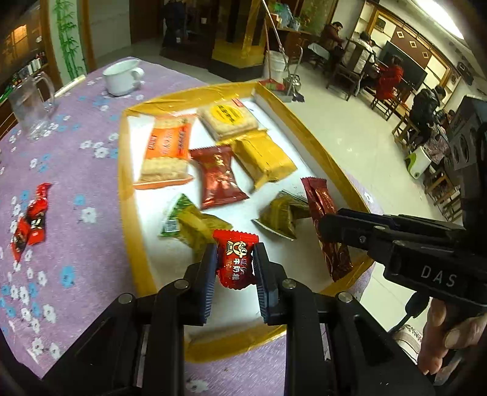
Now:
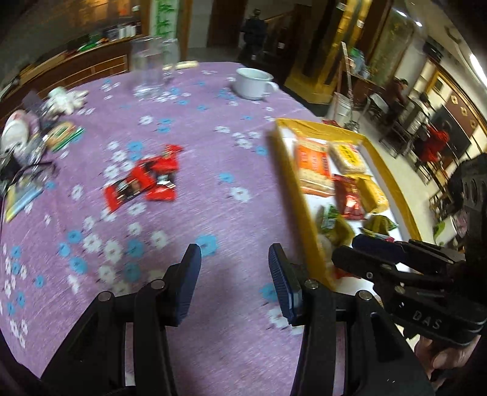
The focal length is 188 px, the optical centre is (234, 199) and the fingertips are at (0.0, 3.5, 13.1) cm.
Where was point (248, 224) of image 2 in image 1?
[94, 247]
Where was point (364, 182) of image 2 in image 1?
[243, 144]
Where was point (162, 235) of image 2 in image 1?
[43, 274]
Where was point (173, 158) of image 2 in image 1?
[44, 197]
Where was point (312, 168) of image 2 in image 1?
[160, 153]
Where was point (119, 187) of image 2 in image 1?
[15, 240]
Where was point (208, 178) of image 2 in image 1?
[67, 206]
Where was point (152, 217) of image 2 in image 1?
[36, 259]
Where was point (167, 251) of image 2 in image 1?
[47, 287]
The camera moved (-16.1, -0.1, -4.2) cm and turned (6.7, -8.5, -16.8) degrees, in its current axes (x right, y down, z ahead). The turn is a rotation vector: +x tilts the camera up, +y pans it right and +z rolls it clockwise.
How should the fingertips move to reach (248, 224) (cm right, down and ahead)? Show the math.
Same point in image 1: (94, 247)
Lens distortion: too large to triangulate
Depth ≈ 22.4 cm
Right of the camera = (x − centre x) × depth / focal length = (248 − 234) × 22.4 / 188 = 1.7 cm
Down from the camera = (y − centre y) × depth / focal length = (224 − 199) × 22.4 / 188 = 3.0 cm
Offset = (right, down, depth) − fingertips = (1.7, 3.0, 22.4) − (0.0, 3.5, 13.1) = (1.7, -0.5, 9.3) cm
Is that point where the fingertips would close? no
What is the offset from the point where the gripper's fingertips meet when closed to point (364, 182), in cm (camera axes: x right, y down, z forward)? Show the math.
Same point in image 1: (243, 144)
Lens distortion: too large to triangulate
Depth ≈ 25.9 cm
Right of the camera ≈ 21.7 cm
Down from the camera ≈ -2.9 cm
Offset = (right, down, depth) − fingertips = (21.7, -2.9, 25.9) − (0.0, 3.5, 13.1) = (21.7, -6.4, 12.8) cm
Is that point where the fingertips would close? no
